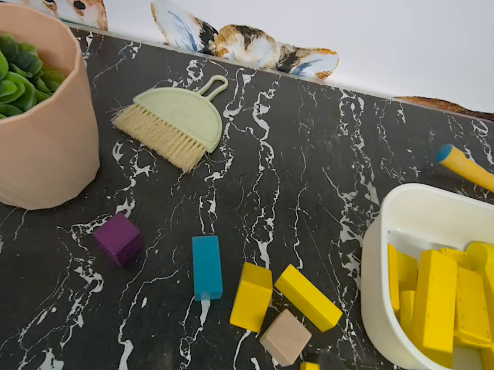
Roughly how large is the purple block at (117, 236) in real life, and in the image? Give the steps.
Physical size ~ 3.7 cm
Opposite edges: (105, 223), (134, 255)
Size in pixels = sqrt((134 - 105)**2 + (255 - 223)**2) = 43 px
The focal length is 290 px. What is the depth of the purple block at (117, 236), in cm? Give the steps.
Distance from the camera = focal length * physical size / size in pixels = 290 * 3.7 / 43 = 25.0 cm
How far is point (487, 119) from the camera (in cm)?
50.2
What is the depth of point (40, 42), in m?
0.26
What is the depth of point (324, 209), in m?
0.34
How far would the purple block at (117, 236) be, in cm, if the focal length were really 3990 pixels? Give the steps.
Distance from the camera = focal length * physical size / size in pixels = 3990 * 3.7 / 43 = 343.3 cm
